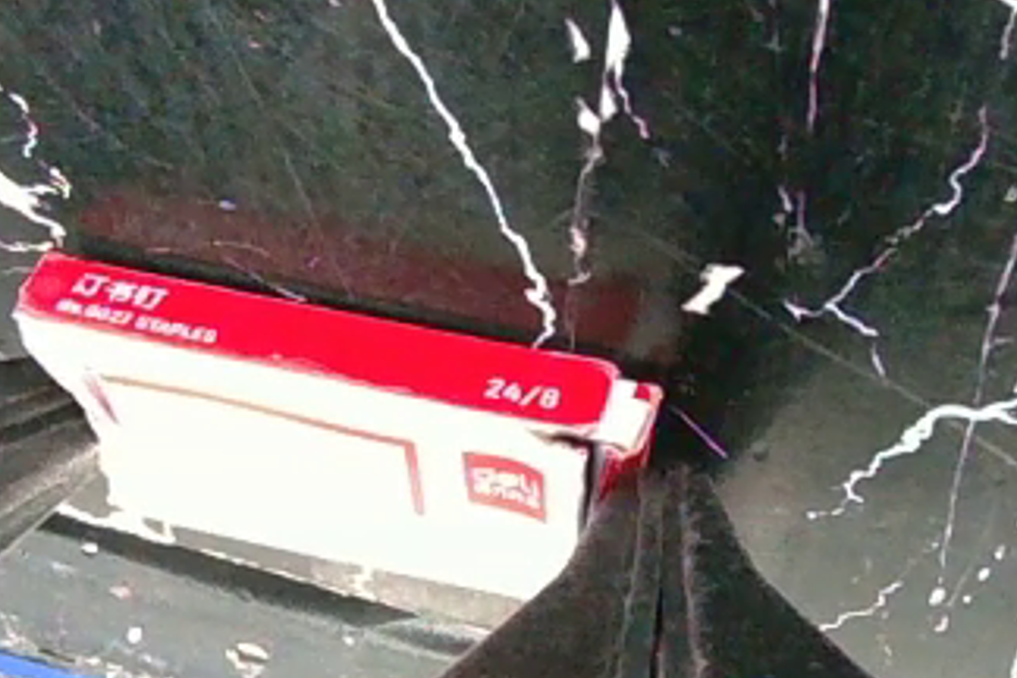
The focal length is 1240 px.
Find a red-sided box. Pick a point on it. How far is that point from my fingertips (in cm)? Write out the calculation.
Where the fingertips would meet: at (664, 499), depth ≈ 14.9 cm
Red-sided box: at (309, 431), depth ≈ 13.9 cm
Ahead = object depth - fingertip depth = 13.9 - 14.9 = -1.0 cm
Right of the fingertips ≈ -4.0 cm
Down from the fingertips ≈ -0.9 cm
Distance = √(ahead² + right² + down²) = √((-1.0)² + (-4.0)² + (-0.9)²) = 4.2 cm
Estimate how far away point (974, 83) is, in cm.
10.0
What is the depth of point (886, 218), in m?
0.11
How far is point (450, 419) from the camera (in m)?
0.13
